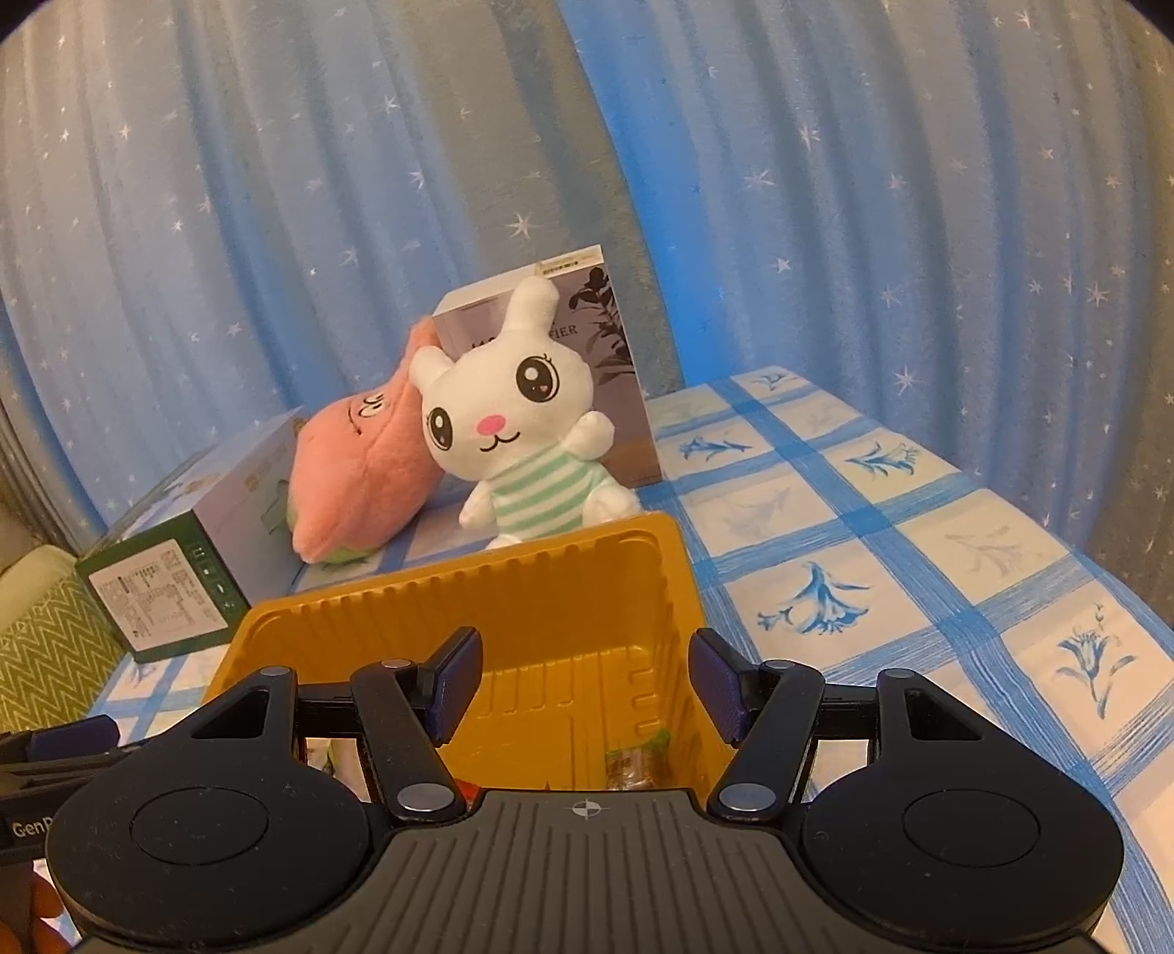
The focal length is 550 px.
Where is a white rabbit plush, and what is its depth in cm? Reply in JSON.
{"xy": [511, 422], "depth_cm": 34.0}
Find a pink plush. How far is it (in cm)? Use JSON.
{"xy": [365, 468], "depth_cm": 43.4}
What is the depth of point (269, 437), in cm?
50.4
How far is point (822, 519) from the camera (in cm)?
34.7
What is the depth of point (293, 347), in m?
0.695
